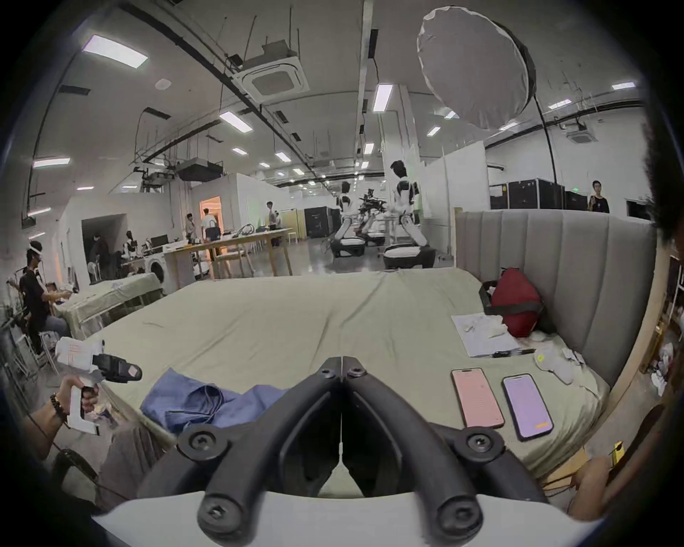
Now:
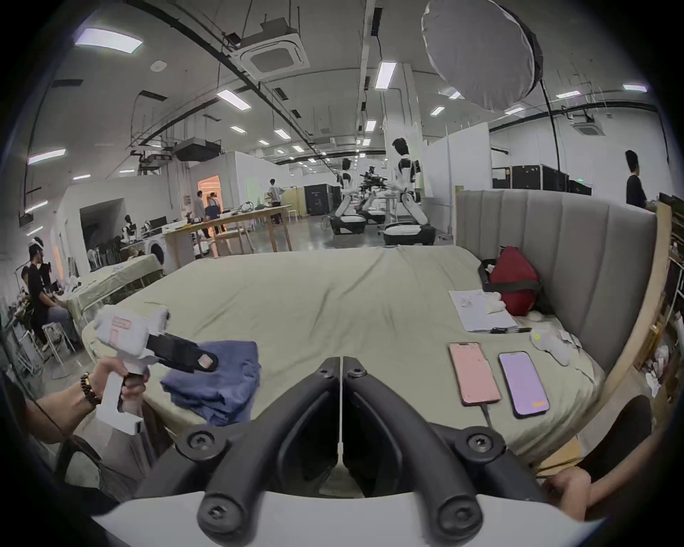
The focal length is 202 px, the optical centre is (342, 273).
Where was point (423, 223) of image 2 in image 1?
[423, 245]
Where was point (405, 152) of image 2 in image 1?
[403, 174]
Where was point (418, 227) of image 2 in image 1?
[417, 248]
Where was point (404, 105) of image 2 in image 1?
[401, 126]
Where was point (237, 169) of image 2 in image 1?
[238, 191]
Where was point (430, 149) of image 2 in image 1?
[428, 170]
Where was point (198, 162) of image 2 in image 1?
[200, 183]
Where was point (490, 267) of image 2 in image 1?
[491, 289]
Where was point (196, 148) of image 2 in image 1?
[198, 168]
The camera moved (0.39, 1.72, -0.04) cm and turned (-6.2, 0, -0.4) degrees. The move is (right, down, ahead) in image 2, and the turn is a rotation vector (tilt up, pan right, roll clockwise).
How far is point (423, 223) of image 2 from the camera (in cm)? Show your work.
Match in image 1: (423, 245)
Lens distortion: small
With the camera's turn undone = (423, 245) rotated by (6.2, 0, 0.4) degrees = (425, 223)
Parallax in x = 425 − 423 = 2 px, too small to triangulate
Depth ≈ 256.4 cm
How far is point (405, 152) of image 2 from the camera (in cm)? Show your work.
Match in image 1: (403, 174)
Lens distortion: too large to triangulate
Depth ≈ 231.0 cm
